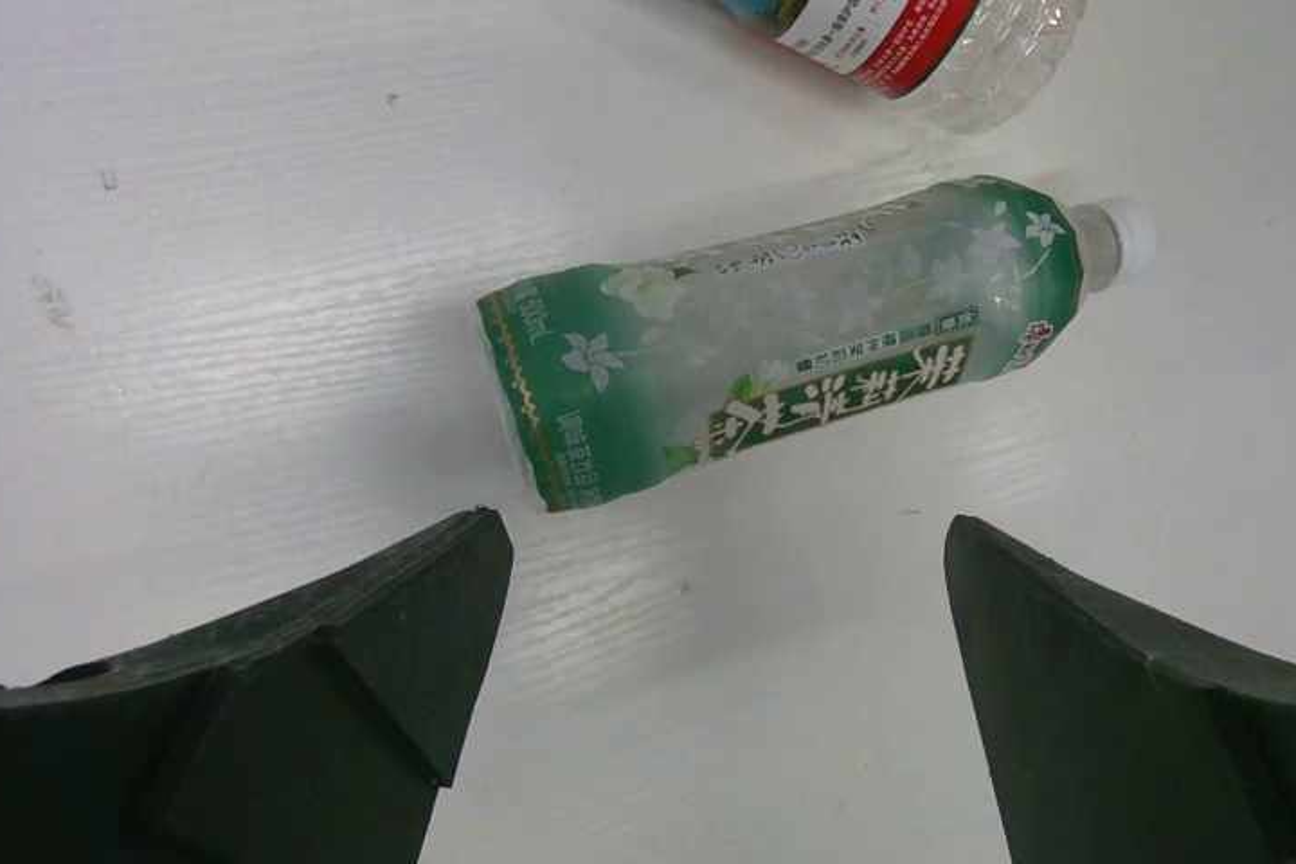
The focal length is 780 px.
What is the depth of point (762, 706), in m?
0.288
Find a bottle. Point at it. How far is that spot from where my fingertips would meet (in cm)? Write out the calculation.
Where the fingertips would meet: at (723, 527), depth ~ 14.9 cm
Bottle: at (692, 355), depth ~ 19.8 cm
Forward = object depth - fingertip depth = 19.8 - 14.9 = 4.9 cm
Right of the fingertips ~ -1.0 cm
Down from the fingertips ~ -3.8 cm
Distance = sqrt(forward**2 + right**2 + down**2) = sqrt(4.9**2 + (-1.0)**2 + (-3.8)**2) = 6.3 cm
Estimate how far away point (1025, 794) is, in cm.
10.7
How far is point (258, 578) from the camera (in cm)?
22.9
